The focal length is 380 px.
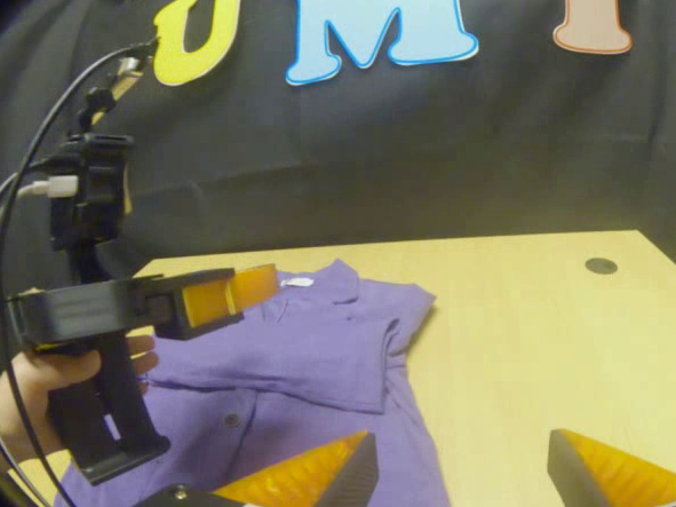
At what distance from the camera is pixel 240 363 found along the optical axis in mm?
402

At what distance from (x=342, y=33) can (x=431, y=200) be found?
398 millimetres

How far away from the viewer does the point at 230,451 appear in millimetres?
310

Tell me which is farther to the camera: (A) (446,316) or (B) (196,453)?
(A) (446,316)

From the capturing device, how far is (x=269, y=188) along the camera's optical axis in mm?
743

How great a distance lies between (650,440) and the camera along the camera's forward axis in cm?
19.5

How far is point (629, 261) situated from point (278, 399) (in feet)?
1.910

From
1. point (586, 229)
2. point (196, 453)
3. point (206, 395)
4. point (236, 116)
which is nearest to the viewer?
point (196, 453)

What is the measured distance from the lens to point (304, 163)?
694mm

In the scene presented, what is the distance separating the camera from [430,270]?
585 millimetres

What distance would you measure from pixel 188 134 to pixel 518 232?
75.7 cm

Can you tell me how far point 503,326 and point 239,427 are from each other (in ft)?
1.118

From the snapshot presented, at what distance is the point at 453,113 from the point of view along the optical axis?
0.565 metres

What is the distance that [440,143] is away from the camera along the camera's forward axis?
59.7 cm

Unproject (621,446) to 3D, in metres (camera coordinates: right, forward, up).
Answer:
(0.228, 0.205, -0.197)

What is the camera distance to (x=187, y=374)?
416mm

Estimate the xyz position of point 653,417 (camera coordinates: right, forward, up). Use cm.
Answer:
(27.9, 21.4, -18.0)

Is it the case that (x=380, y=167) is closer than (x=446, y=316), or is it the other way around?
(x=446, y=316)

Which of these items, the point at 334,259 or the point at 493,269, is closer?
the point at 493,269

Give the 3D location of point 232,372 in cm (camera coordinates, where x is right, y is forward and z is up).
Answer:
(-13.0, 39.3, -14.7)

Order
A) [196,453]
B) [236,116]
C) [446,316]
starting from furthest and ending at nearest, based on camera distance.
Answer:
[236,116]
[446,316]
[196,453]

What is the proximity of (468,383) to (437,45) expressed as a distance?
0.576m

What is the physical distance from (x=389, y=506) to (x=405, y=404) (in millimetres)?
113
